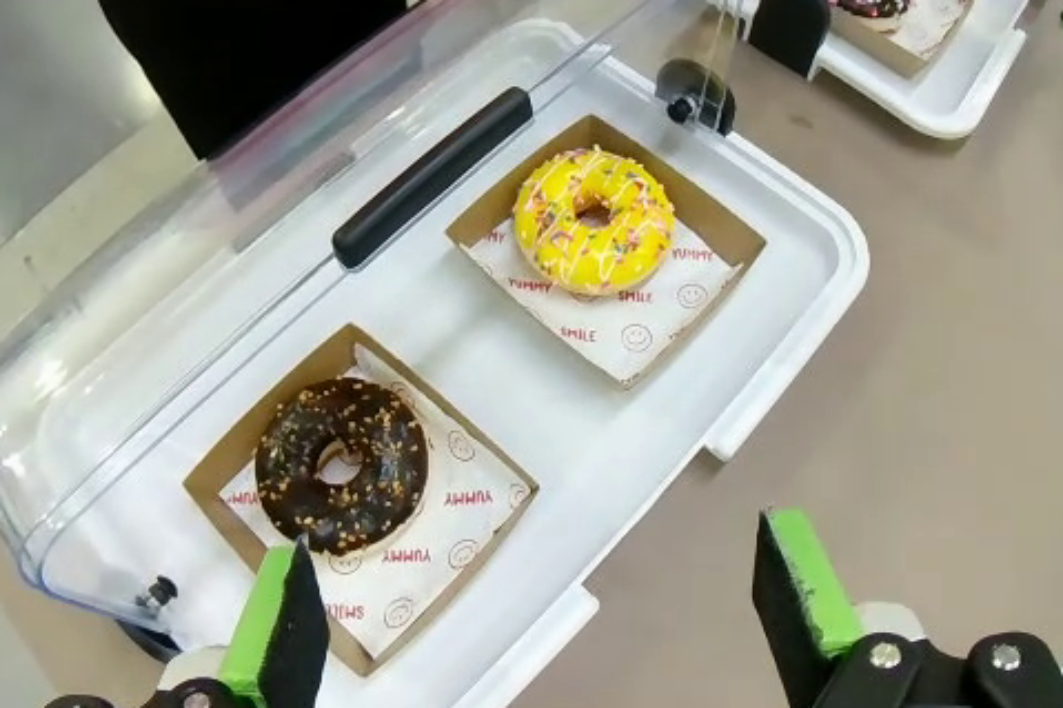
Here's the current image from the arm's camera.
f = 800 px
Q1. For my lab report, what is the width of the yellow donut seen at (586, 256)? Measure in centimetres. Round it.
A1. ~9 cm.

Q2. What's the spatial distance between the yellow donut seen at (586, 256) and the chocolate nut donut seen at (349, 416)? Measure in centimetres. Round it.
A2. ~16 cm.

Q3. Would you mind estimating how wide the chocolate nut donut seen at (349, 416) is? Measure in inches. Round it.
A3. ~4 in.

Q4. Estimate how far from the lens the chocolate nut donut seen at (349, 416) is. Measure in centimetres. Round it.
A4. ~41 cm.

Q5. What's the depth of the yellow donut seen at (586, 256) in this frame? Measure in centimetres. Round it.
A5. ~45 cm.

